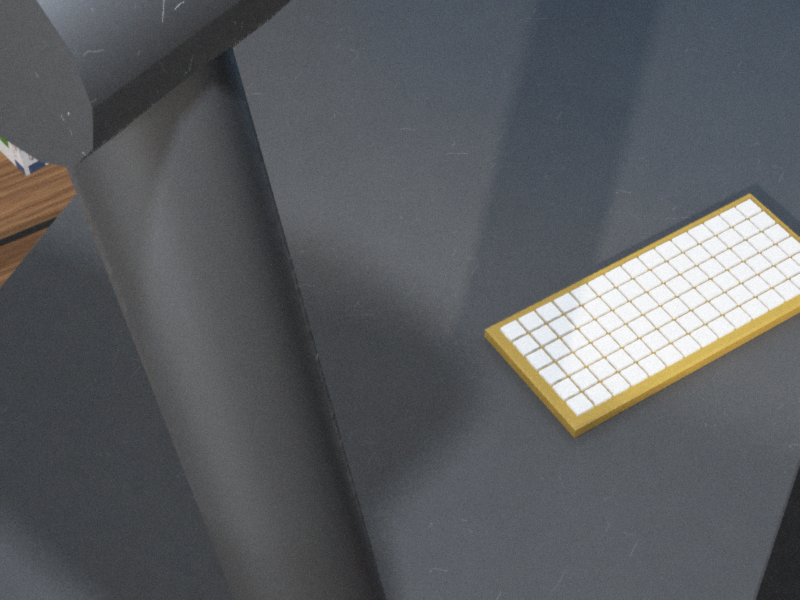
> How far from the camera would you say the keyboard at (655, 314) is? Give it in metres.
1.33 m or so.
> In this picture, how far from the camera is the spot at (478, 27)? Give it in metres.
Close to 1.62 m.
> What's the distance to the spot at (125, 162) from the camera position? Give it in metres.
Maybe 0.61 m.
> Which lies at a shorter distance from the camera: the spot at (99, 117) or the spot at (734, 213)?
The spot at (99, 117), I think.
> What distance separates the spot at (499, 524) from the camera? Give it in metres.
1.21 m or so.
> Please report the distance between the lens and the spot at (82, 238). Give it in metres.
Somewhere near 1.43 m.
